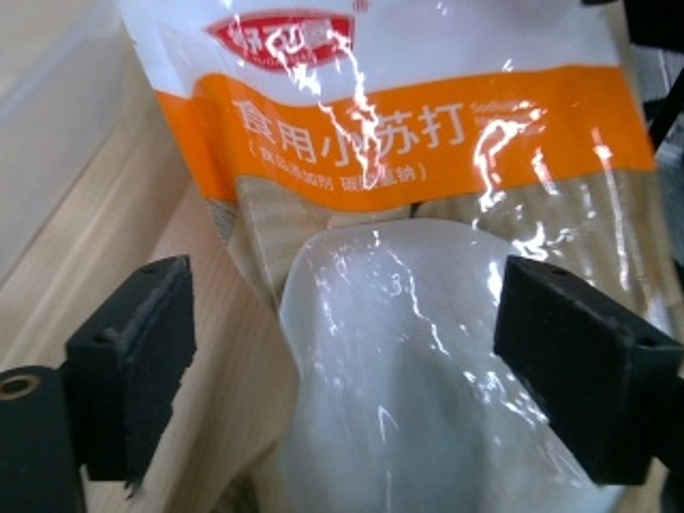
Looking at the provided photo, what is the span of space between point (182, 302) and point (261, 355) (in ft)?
0.153

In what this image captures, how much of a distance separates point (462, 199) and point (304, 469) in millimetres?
78

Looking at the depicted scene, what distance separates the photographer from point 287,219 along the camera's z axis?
102mm

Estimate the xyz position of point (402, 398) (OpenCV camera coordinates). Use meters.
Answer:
(0.013, 0.031, 0.103)

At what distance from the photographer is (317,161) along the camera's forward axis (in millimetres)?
126

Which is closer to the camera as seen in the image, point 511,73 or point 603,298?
point 603,298

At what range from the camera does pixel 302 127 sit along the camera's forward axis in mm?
129

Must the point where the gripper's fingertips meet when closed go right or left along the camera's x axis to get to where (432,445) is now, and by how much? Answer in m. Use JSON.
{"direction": "right", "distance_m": 0.019}

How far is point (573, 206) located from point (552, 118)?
2.7cm

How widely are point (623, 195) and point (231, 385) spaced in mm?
118

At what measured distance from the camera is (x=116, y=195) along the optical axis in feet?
0.448

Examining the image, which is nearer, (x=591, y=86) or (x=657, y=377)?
(x=657, y=377)

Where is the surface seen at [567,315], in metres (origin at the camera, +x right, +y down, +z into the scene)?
(0.036, 0.009, 0.078)

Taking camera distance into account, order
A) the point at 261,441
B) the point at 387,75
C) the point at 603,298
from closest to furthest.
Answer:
the point at 603,298 < the point at 261,441 < the point at 387,75

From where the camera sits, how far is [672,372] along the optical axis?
2.59 inches

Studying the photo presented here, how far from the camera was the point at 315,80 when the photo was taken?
13.5 cm

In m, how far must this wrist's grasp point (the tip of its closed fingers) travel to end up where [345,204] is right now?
0.023

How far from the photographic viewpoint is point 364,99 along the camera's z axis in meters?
0.135

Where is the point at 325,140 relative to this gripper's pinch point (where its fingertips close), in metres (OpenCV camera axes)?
(-0.005, -0.040, 0.016)

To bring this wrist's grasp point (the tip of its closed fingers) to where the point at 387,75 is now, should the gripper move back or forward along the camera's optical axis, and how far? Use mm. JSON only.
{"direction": "forward", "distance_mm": 24}

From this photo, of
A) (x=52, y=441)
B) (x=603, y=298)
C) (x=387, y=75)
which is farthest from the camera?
(x=387, y=75)

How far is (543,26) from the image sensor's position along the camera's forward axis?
0.146 metres

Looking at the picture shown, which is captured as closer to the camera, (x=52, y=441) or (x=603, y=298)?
(x=52, y=441)

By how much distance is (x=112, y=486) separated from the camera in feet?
0.335

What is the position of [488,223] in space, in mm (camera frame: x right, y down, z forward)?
(38, -9, 126)

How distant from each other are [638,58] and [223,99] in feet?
5.531

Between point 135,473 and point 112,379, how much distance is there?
0.016m
